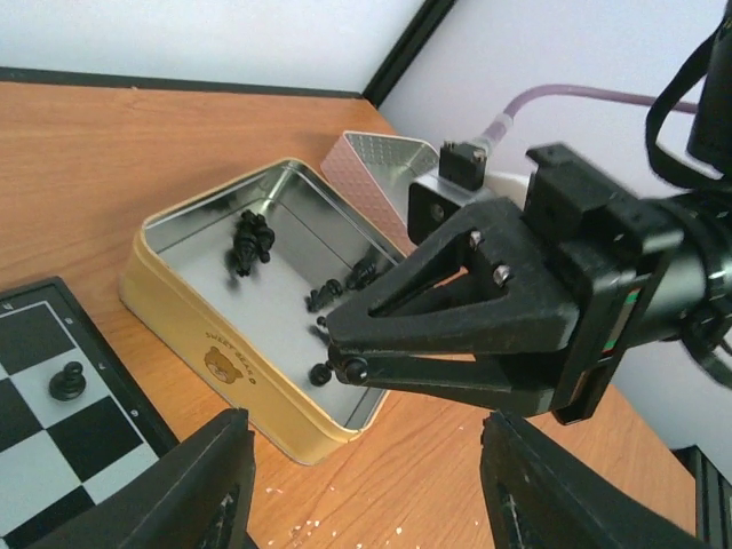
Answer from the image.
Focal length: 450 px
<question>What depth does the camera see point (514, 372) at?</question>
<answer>The depth is 0.161 meters.</answer>
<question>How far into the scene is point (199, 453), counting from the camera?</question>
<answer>It's 0.073 meters away.</answer>
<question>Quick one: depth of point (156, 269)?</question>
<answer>Depth: 0.254 meters.</answer>
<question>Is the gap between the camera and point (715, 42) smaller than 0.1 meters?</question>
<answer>no</answer>
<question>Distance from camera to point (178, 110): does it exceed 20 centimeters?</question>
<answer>yes</answer>
